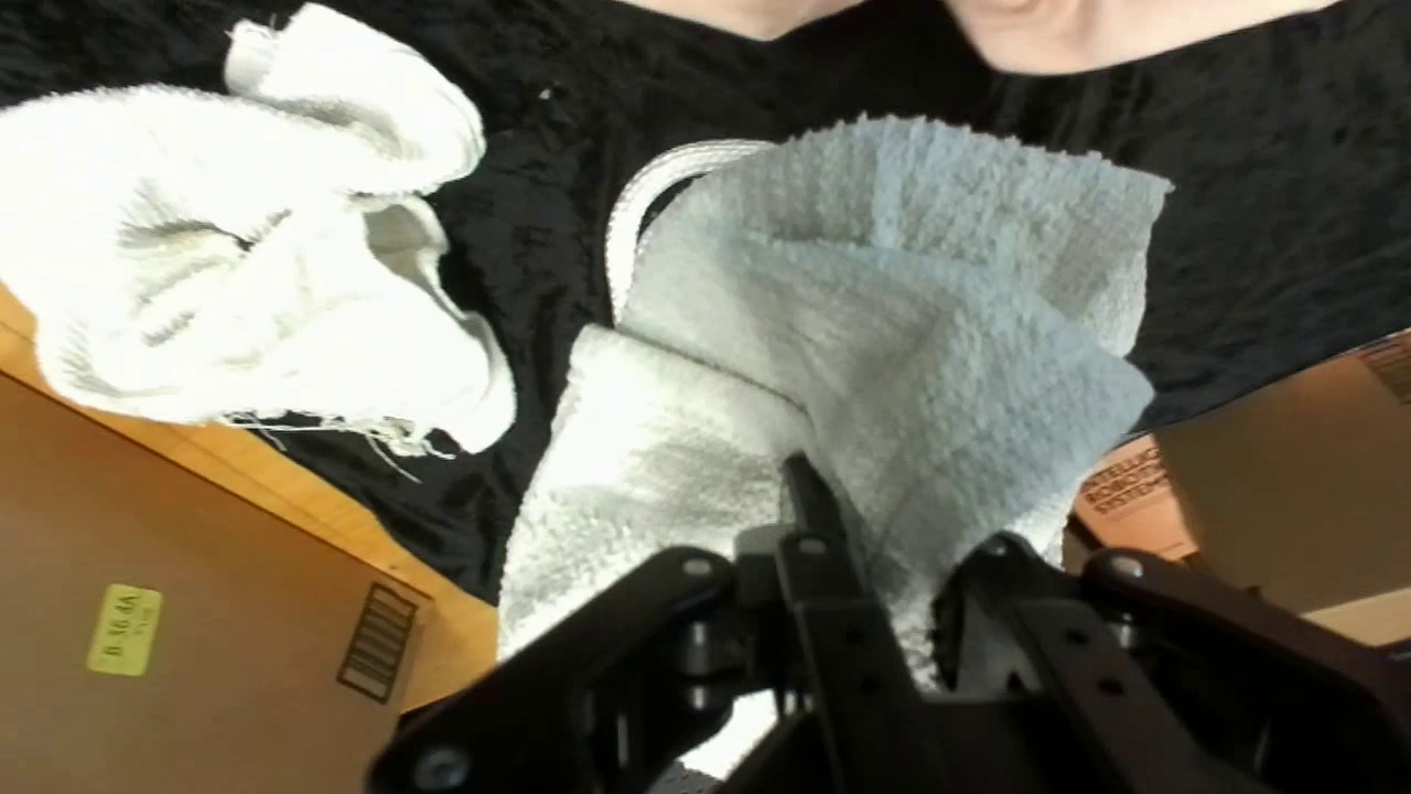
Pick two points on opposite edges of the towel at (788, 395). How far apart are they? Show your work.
True size ≈ 11.2 cm
Edge pixels: (568, 377), (1133, 425)
Size in the image = sqrt((1133 - 568)^2 + (425 - 377)^2) = 567 px
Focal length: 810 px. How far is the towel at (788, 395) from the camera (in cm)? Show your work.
Depth = focal length * true size / size in the image = 810 * 11.2 / 567 = 16.0 cm
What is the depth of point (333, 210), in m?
0.345
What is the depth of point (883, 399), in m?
0.146
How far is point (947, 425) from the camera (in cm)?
13.6
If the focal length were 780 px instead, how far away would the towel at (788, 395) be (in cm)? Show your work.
Depth = focal length * true size / size in the image = 780 * 11.2 / 567 = 15.4 cm
